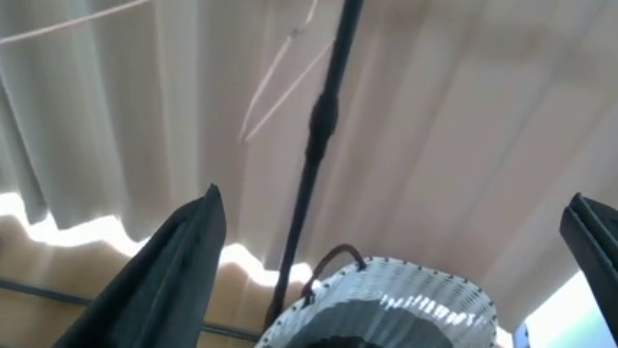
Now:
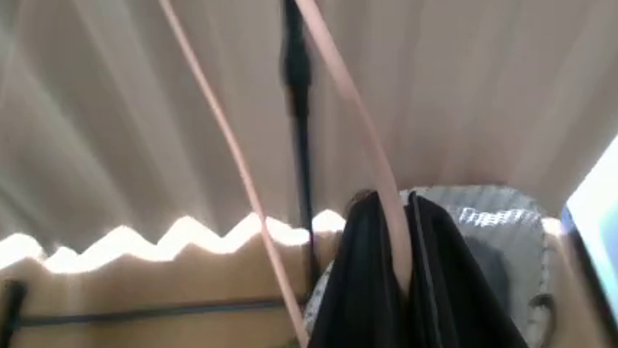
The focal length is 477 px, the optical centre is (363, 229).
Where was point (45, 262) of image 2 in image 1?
[27, 227]
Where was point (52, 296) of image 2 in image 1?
[20, 262]
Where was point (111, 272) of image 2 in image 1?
[85, 255]
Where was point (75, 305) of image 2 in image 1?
[38, 277]
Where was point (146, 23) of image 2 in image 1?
[208, 51]
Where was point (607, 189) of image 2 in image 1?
[561, 318]
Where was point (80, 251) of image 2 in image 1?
[64, 227]
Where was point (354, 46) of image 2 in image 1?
[374, 125]
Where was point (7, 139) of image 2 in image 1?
[47, 107]
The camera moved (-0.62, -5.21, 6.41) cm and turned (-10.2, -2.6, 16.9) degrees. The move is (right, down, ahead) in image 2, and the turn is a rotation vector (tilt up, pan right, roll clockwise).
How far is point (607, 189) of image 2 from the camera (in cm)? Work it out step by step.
In image 1: (561, 318)
Lens distortion: small
Without the rotation = (561, 318) rotated by (10.2, 2.6, -16.9) degrees = (590, 169)
Shift in y = 169 - 189 = -20 px
Pixels from centre = 169 - 229 = -60 px
Depth = (focal length * move down - pixels from centre * move ahead) / shift = (477 * (-5.21) - (-60) * 6.41) / (-20) = (-2485.17 - (-384.6)) / (-20) = -2100.57 / (-20) = 105.0 cm
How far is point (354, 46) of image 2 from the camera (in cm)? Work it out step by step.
In image 1: (374, 125)
Lens distortion: small
Without the rotation = (374, 125) rotated by (10.2, 2.6, -16.9) degrees = (351, 31)
Shift in y = 31 - 46 = -15 px
Pixels from centre = 31 - 229 = -198 px
Depth = (focal length * move down - pixels from centre * move ahead) / shift = (477 * (-5.21) - (-198) * 6.41) / (-15) = (-2485.17 - (-1269.18)) / (-15) = -1215.99 / (-15) = 81.1 cm
